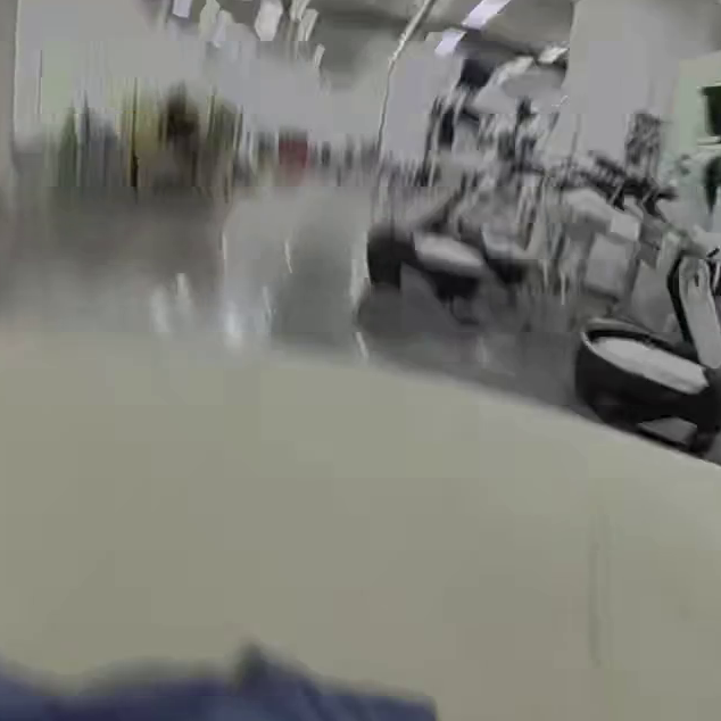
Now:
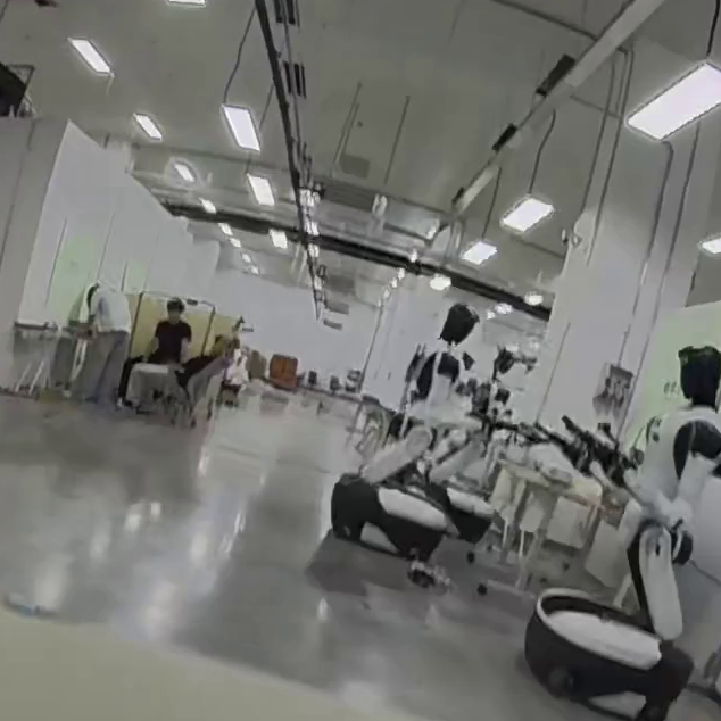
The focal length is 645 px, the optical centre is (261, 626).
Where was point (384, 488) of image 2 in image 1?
[420, 235]
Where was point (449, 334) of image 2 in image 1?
[466, 83]
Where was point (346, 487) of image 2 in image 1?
[379, 241]
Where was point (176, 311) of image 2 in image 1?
[179, 94]
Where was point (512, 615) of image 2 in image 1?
[558, 351]
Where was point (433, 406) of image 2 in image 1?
[459, 153]
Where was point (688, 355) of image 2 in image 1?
[710, 93]
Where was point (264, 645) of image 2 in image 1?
hidden
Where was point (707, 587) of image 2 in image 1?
out of view
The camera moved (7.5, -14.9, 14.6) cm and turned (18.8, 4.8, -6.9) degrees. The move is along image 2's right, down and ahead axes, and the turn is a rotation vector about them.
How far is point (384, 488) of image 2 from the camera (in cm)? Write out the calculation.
In image 1: (420, 235)
Lens distortion: too large to triangulate
Depth by eye ≈ 380.3 cm
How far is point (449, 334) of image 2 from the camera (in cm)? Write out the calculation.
In image 1: (466, 83)
Lens distortion: too large to triangulate
Depth by eye ≈ 353.5 cm
